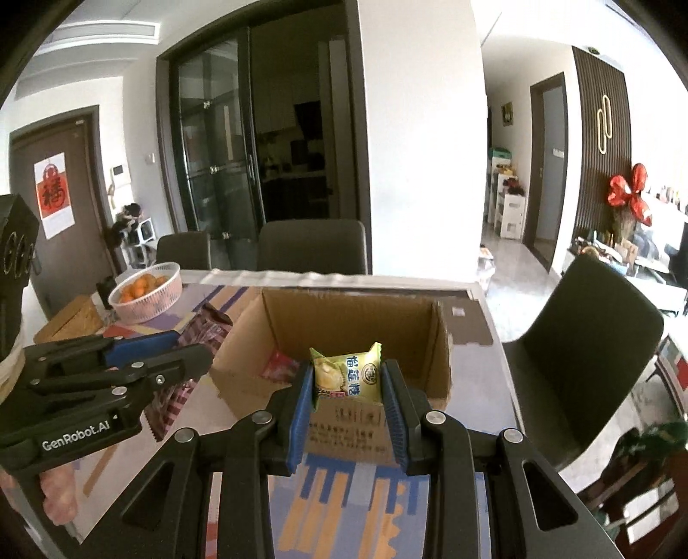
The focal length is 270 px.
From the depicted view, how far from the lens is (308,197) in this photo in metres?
3.119

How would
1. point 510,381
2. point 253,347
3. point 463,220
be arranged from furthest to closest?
point 463,220, point 510,381, point 253,347

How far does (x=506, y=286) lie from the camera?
1.991m

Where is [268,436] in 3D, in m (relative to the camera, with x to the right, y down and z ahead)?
(-0.025, 0.044, 0.072)

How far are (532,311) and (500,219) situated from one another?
1.878m

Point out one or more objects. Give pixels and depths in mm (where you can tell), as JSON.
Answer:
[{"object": "small yellow-green durian candy packet", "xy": [346, 372], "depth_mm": 112}, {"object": "wooden box", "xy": [73, 318]}]

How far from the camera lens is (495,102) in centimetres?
295.3

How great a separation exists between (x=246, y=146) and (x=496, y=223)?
3.266 meters

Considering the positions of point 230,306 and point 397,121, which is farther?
point 397,121

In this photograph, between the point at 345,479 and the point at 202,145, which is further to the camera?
the point at 202,145

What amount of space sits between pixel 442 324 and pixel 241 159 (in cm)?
169.4

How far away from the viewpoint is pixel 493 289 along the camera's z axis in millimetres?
1965

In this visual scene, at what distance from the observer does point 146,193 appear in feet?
5.260

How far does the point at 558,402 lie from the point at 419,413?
27.96 inches

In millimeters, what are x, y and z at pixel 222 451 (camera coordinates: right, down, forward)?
(-38, 47, 64)

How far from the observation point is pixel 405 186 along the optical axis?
48.39 inches

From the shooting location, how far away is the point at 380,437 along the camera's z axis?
0.226 metres

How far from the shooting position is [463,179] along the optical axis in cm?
113.4
